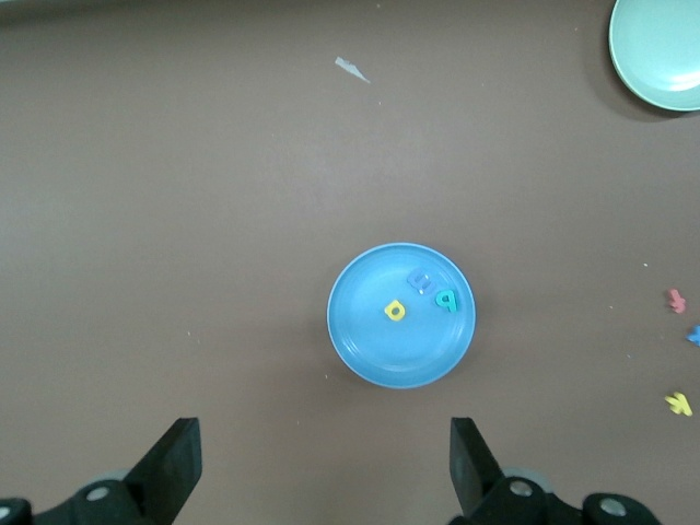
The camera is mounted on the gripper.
[request] What's the camera depth reading for the spot at (245, 223) in centimetres? Format: JSON
[reply] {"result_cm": 58.5}
[request] Work out how far the spot at (33, 294) is from the camera's viewpoint. Use centimetres. Format: JSON
[reply] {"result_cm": 60.7}
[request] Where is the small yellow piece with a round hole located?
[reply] It is on the round blue plate.
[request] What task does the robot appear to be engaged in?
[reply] Sorting small colourful pieces, apparently onto a plate.
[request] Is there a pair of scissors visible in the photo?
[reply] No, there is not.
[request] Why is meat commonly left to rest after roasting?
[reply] Resting helps the meat retain its juices when it is carved.
